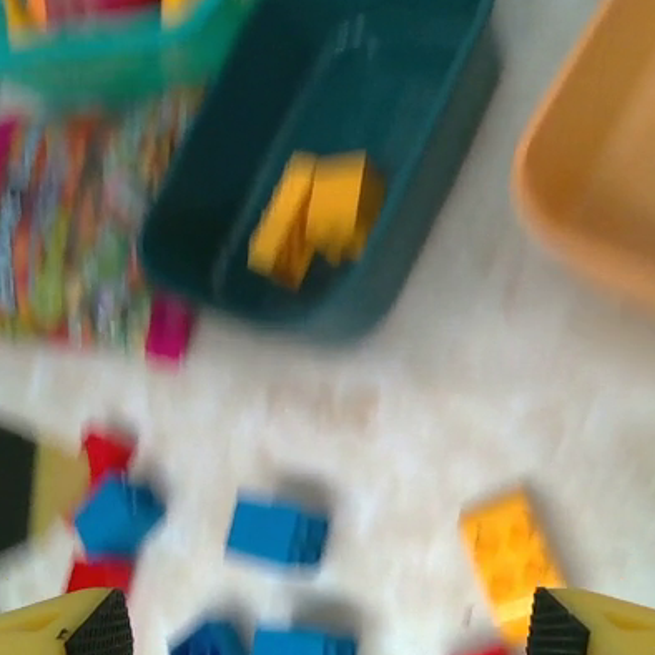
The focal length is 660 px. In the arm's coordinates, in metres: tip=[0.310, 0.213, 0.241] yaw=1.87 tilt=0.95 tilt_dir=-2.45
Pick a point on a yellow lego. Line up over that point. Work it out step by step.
Yellow lego: pixel (506, 542)
Where the gripper would land: (579, 638)
Offset right in the image: about -0.022 m
Offset up in the image: about 0.040 m
Image right, in the arm's axes = (cos(yaw), sin(yaw)) = (cos(1.87), sin(1.87)) = (-0.295, 0.956)
Image up, in the arm's axes = (-sin(yaw), cos(yaw)) = (-0.956, -0.295)
Move = offset right * image right + offset up * image up = -0.022 * (-0.295, 0.956) + 0.040 * (-0.956, -0.295) = (-0.032, -0.033) m
Target = tip + move = (0.310, 0.213) + (-0.032, -0.033) = (0.278, 0.180) m
Length of the move = sqrt((-0.032)^2 + (-0.033)^2) = 0.046 m
Lined up to begin with (within 0.02 m)? 0.046 >= 0.02, so no
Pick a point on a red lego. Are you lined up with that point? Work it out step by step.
Red lego: pixel (103, 574)
Where the gripper would land: (579, 638)
Offset right in the image: about -0.258 m
Offset up in the image: about 0.040 m
Image right, in the arm's axes = (cos(yaw), sin(yaw)) = (cos(1.87), sin(1.87)) = (-0.295, 0.956)
Image up, in the arm's axes = (-sin(yaw), cos(yaw)) = (-0.956, -0.295)
Move = offset right * image right + offset up * image up = -0.258 * (-0.295, 0.956) + 0.040 * (-0.956, -0.295) = (0.038, -0.258) m
Target = tip + move = (0.310, 0.213) + (0.038, -0.258) = (0.348, -0.045) m
Length of the move = sqrt(0.038^2 + (-0.258)^2) = 0.261 m
Lined up (within 0.02 m)? 0.261 >= 0.02, so no
